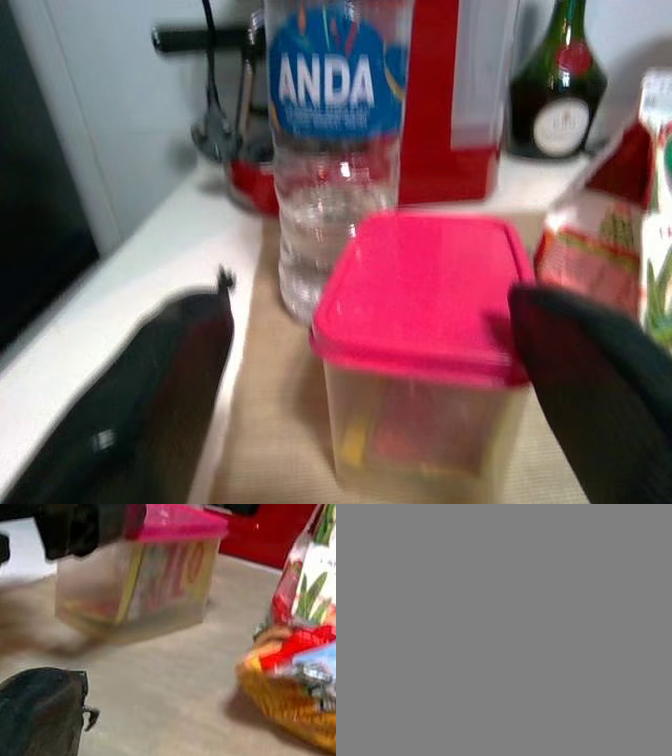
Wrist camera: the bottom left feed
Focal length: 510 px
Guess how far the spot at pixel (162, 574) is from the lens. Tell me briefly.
Its depth is about 10.6 in.
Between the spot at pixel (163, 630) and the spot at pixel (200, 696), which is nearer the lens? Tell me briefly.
The spot at pixel (200, 696) is closer.
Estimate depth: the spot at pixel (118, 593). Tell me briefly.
Roughly 10.0 in.
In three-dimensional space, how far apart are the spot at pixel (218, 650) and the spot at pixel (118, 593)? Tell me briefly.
Estimated: 2.8 in.
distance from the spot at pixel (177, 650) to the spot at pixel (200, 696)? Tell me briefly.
Close to 1.9 in.
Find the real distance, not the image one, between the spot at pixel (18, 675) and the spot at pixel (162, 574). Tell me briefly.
They're about 7.2 in apart.
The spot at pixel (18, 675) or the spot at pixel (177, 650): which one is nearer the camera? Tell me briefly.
That would be the spot at pixel (18, 675).
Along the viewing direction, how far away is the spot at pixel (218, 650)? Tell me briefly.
About 11.3 in from the camera.
